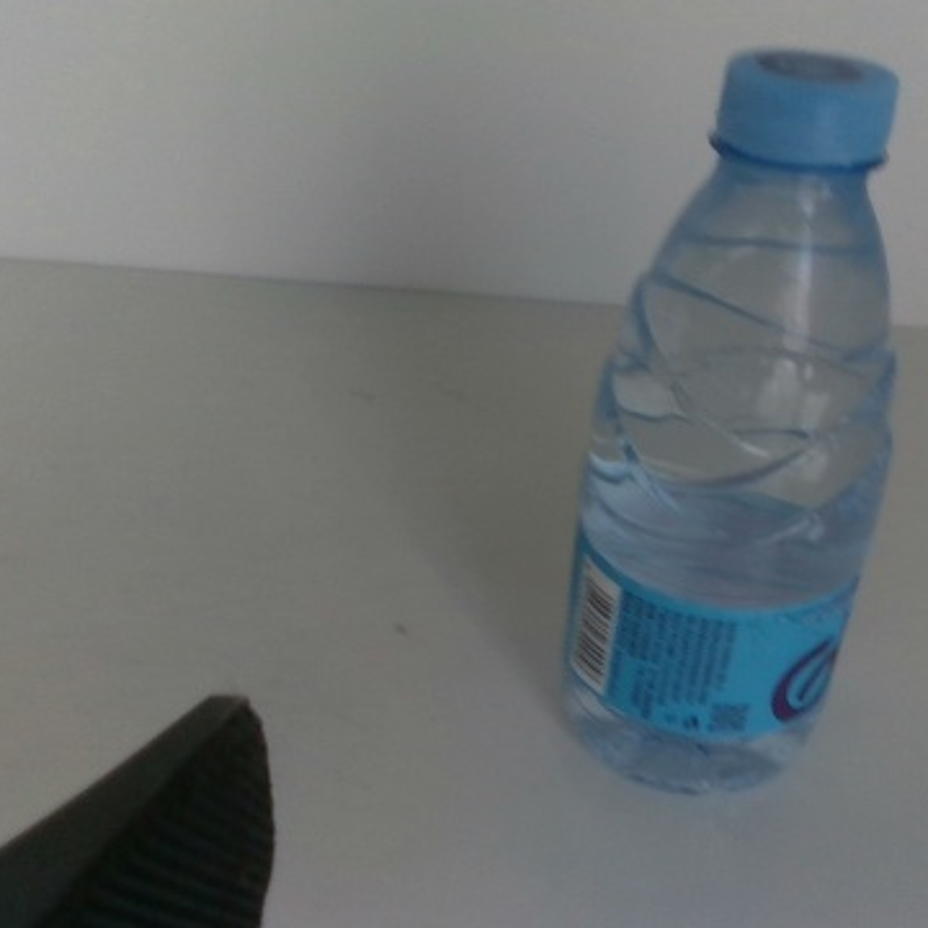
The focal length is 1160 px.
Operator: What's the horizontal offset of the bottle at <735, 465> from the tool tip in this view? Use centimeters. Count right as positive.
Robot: 2.6
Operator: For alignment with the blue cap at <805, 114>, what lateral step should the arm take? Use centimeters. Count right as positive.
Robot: 3.4
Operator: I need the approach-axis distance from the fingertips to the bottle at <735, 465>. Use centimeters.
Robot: 10.8
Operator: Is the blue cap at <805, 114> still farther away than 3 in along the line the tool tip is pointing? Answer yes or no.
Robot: Yes.
